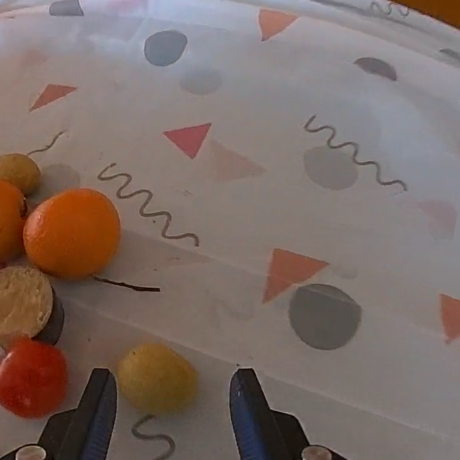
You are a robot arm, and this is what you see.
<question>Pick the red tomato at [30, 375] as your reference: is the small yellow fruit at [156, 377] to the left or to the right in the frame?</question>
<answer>Right.</answer>
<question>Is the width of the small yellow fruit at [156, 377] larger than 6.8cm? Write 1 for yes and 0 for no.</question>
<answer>0</answer>
